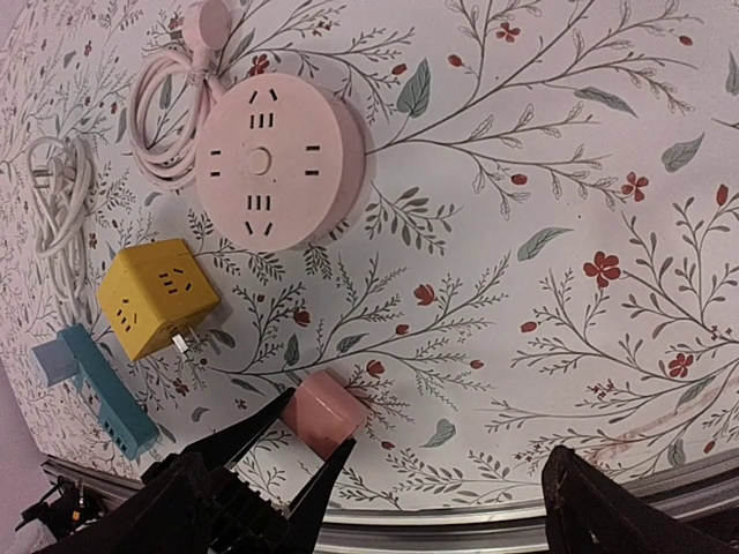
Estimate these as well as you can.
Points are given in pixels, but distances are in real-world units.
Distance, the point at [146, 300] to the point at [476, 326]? Somewhere around 197 mm.
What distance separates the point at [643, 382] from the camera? 181 mm or so.
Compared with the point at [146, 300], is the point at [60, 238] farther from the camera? yes
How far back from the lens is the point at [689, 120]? Depth: 147 mm.
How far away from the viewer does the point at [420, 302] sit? It's roughly 218 mm from the lens.
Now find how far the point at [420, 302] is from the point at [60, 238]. Approximately 332 mm.
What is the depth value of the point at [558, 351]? Somewhere near 196 mm.
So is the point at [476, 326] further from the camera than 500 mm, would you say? no
